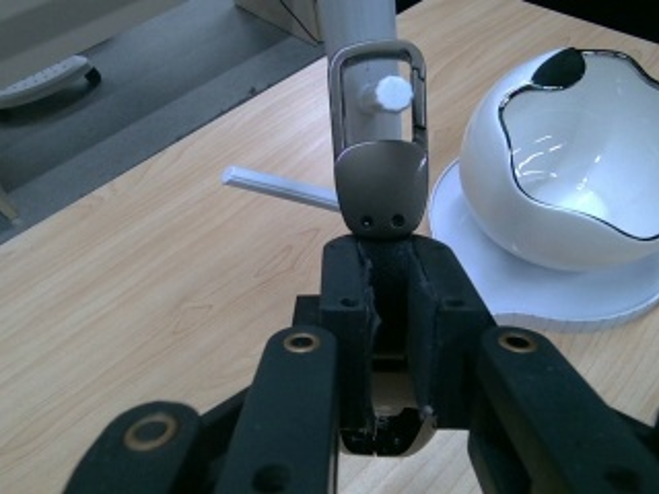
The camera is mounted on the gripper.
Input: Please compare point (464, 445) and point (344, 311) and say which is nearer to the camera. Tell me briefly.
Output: Point (344, 311), I think.
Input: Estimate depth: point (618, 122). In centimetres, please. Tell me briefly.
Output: Estimated at 28.1 centimeters.
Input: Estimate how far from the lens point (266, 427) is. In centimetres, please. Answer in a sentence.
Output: I'd say 5.6 centimeters.
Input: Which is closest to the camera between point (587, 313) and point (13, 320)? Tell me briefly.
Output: Point (587, 313).
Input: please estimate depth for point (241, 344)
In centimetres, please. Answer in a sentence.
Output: I'd estimate 30.0 centimeters.
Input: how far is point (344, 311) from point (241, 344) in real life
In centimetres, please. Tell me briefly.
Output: Close to 23.6 centimeters.
